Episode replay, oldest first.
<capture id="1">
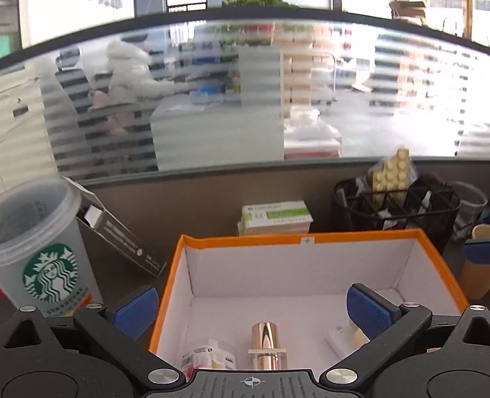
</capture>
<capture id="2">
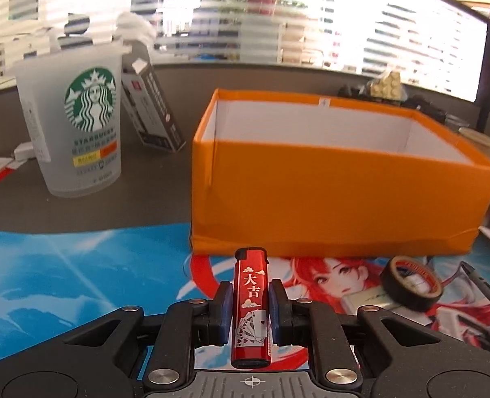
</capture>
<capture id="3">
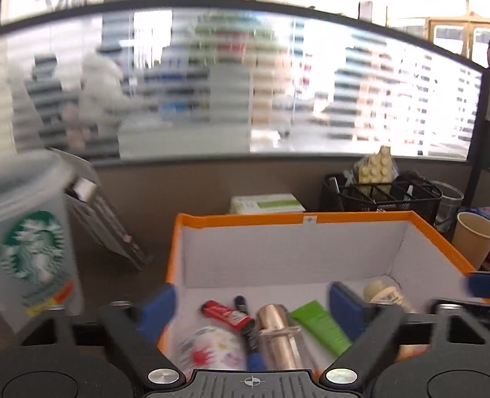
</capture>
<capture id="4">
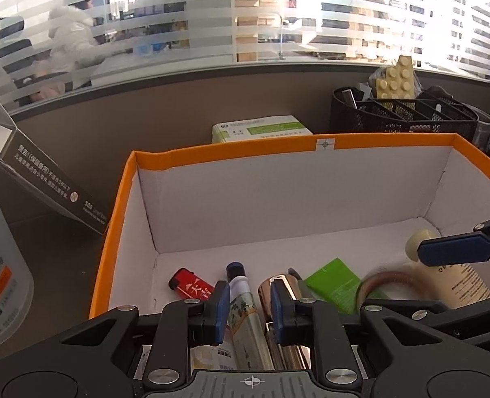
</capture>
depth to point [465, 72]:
0.381 metres.
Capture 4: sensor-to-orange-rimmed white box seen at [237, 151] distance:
0.212 metres.
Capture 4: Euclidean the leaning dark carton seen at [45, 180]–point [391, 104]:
0.369 metres.
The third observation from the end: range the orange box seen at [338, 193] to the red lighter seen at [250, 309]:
0.128 metres.
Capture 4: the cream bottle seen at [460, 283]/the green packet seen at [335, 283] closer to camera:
The cream bottle.
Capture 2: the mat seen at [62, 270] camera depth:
0.227 metres.
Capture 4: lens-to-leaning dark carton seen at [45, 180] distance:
0.206 metres.
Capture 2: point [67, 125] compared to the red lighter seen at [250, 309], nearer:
The red lighter seen at [250, 309].
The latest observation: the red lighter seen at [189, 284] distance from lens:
0.219 metres.
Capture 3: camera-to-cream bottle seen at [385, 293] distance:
0.276 metres.
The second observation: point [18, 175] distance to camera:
0.383 metres.
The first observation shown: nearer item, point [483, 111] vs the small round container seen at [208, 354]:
The small round container seen at [208, 354].
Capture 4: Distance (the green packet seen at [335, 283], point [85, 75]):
0.304 metres.
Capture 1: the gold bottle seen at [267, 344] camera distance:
0.288 metres.
